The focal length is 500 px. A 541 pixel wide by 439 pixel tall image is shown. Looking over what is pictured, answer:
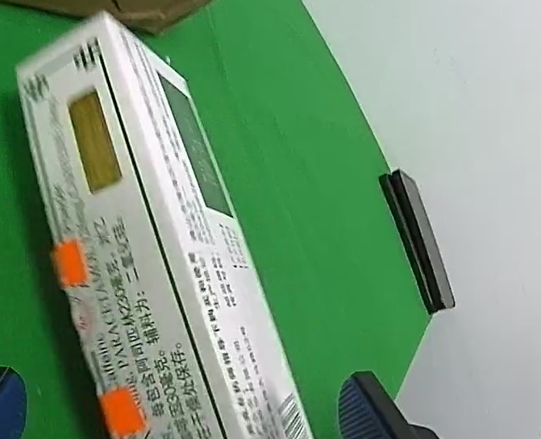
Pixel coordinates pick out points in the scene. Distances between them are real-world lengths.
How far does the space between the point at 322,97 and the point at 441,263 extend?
24.0 centimetres

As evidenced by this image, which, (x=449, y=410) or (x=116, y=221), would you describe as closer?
(x=116, y=221)

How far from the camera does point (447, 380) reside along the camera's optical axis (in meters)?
0.62

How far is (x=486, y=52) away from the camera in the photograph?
1.822 ft

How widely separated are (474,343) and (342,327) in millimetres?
394

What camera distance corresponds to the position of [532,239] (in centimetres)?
55.5

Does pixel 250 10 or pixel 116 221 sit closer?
pixel 116 221

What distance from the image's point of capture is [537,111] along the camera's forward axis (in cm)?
53.6

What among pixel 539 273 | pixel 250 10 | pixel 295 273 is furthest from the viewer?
pixel 539 273

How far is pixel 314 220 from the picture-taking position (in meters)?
0.31

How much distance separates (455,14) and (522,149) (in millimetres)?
185

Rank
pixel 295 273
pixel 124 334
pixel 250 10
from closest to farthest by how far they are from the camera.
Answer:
pixel 124 334 < pixel 295 273 < pixel 250 10

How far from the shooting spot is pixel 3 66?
0.14m

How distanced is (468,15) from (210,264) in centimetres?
58.5

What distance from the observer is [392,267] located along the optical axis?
43.7 cm

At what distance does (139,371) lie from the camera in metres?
0.10

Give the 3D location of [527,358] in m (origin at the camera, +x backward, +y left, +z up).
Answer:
(-0.565, -0.340, -0.172)

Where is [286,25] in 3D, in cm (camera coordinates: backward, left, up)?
(-47.9, -2.2, 19.7)

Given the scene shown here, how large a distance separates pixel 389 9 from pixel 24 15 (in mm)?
552

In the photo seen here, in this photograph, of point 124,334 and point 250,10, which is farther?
point 250,10

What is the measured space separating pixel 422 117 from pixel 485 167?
0.10 m

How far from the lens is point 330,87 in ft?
1.69

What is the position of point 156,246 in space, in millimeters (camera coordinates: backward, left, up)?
(-105, 24, -6)
